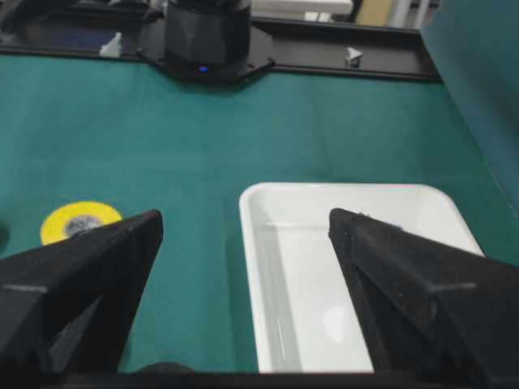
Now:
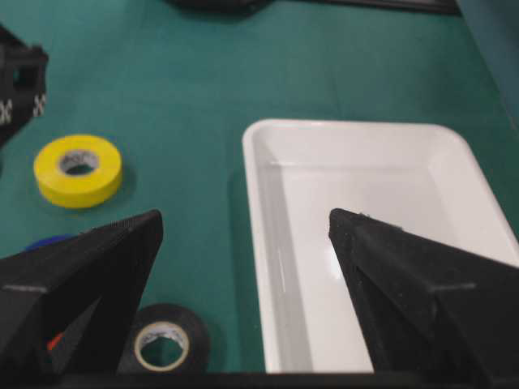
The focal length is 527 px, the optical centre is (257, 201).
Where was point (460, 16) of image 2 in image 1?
[442, 84]
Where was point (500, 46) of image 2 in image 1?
[481, 111]
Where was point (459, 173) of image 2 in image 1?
[447, 231]
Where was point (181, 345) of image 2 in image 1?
out of view
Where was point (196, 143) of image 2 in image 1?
[195, 206]
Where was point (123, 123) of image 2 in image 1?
[126, 189]
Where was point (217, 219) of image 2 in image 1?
[216, 279]
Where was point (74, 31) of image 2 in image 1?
[80, 104]
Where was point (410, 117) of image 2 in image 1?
[399, 178]
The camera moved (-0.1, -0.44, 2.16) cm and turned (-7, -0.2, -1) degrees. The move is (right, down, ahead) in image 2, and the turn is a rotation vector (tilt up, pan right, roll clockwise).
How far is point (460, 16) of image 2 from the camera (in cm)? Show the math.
Same point in image 1: (442, 84)
Lens distortion: small
Without the rotation = (442, 84) rotated by (7, 0.2, 1) degrees = (453, 17)
Disparity in x = 453 - 460 = -7 px, too small to triangulate
Depth by eye ≈ 76.3 cm
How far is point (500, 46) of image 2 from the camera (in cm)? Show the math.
Same point in image 1: (481, 111)
Lens distortion: small
Without the rotation = (481, 111) rotated by (7, 0.2, 1) degrees = (492, 47)
Disparity in x = 492 - 500 = -8 px, too small to triangulate
Depth by eye ≈ 65.8 cm
